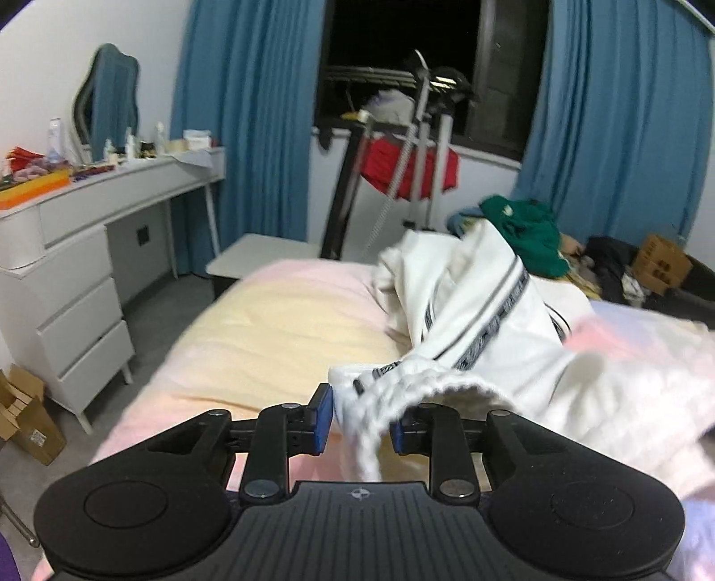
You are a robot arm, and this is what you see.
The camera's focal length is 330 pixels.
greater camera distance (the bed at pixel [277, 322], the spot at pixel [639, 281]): The spot at pixel [639, 281]
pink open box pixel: No pink open box in this image
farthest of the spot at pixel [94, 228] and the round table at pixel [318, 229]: Not in the image
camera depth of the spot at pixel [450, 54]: 5 feet
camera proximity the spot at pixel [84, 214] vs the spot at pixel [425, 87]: The spot at pixel [84, 214]
